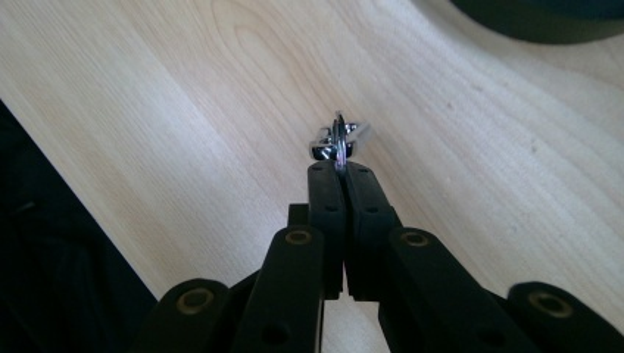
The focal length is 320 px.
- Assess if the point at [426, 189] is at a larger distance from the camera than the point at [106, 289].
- no
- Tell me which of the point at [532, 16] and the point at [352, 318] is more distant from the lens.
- the point at [352, 318]
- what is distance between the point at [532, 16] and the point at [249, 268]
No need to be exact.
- 18 cm
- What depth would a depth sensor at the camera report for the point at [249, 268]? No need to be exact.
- 18 cm
